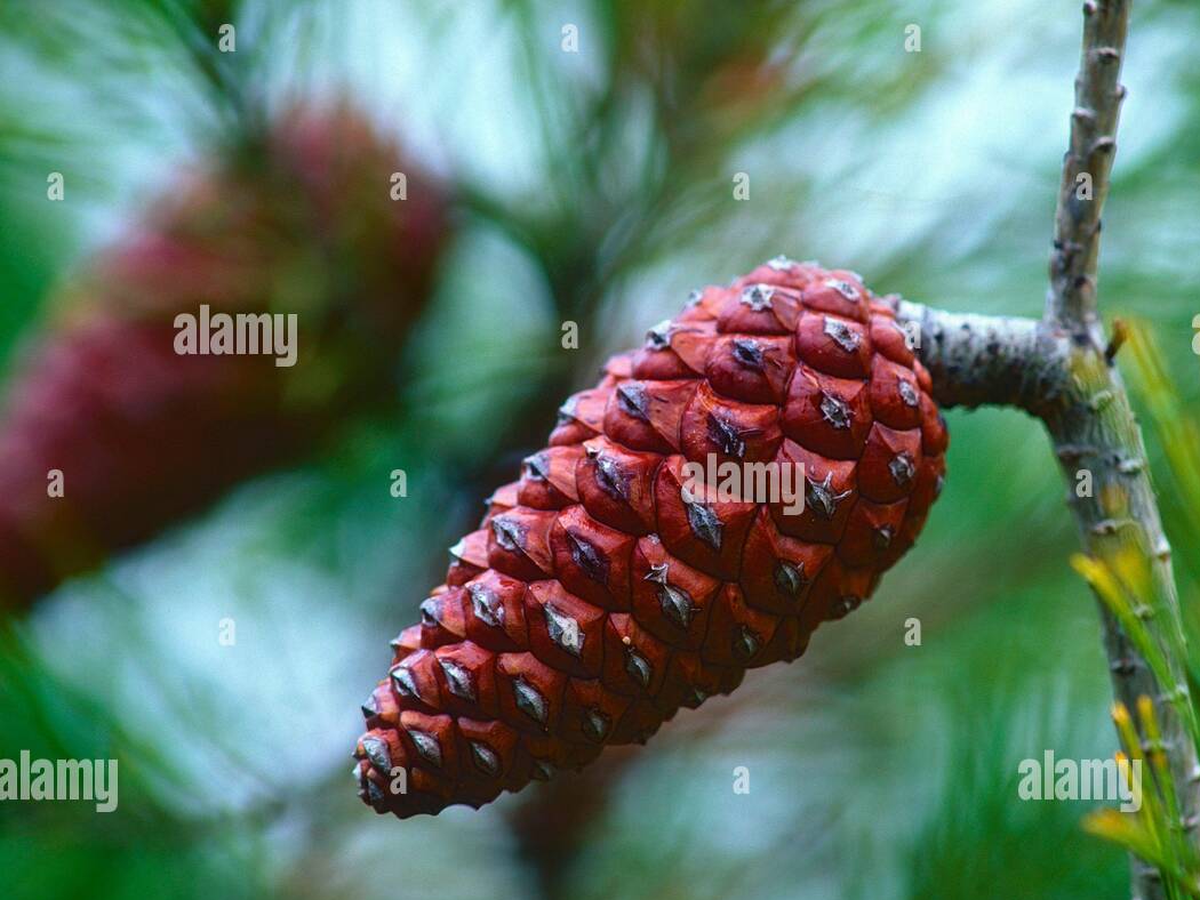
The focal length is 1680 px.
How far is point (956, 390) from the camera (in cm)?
25.4
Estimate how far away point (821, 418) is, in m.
0.237
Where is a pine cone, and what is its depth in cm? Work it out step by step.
Location: (663, 544)
Edges: (369, 803), (900, 330)
Size in the image = sqrt((900 - 369)^2 + (803 - 330)^2) = 711 px
Actual size ≈ 10.0 cm
Distance from the camera = focal length * actual size / size in the image = 1680 * 10.0 / 711 = 23.6 cm
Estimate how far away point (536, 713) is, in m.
0.232
